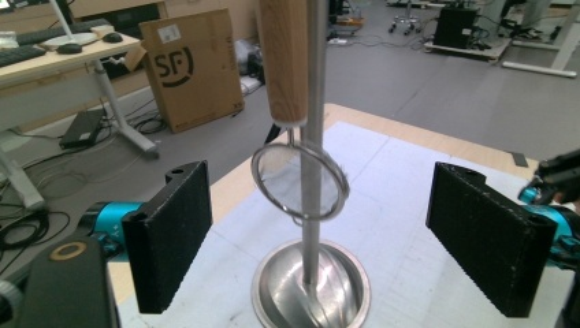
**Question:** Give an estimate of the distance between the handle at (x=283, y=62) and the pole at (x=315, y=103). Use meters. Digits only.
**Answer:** 0.05

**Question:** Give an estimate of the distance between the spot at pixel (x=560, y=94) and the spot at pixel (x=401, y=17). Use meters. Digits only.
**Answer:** 2.23

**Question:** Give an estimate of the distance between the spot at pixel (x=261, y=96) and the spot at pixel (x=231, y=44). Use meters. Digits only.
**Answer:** 0.54

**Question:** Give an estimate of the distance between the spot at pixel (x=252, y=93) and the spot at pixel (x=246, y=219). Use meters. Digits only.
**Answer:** 2.01

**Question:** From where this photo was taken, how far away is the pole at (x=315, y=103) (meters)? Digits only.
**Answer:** 0.21

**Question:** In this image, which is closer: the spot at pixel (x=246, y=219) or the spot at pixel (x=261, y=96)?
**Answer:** spot at pixel (x=246, y=219)

